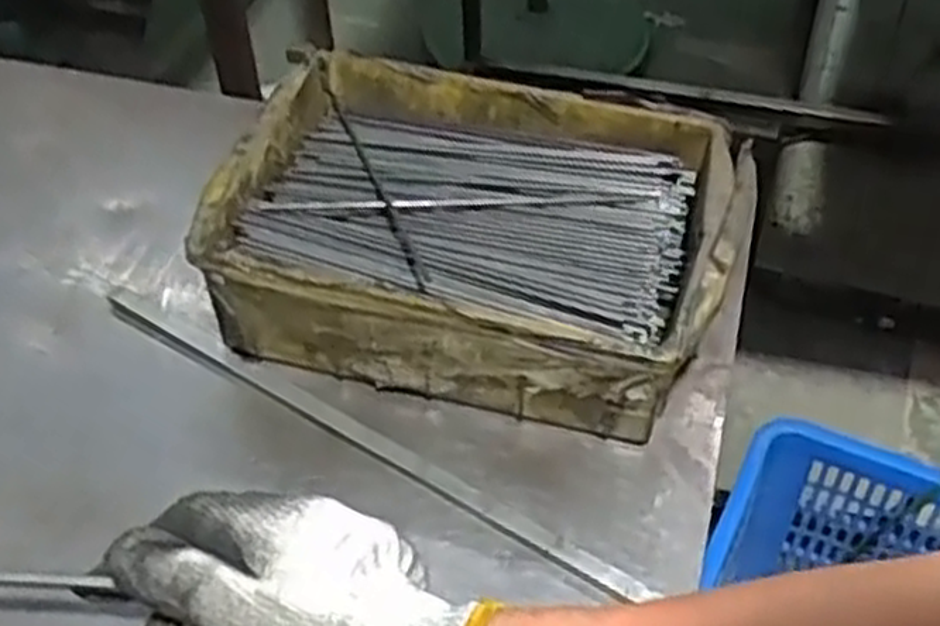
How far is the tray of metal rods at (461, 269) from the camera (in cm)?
56.6
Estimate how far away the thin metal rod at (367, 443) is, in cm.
51.9
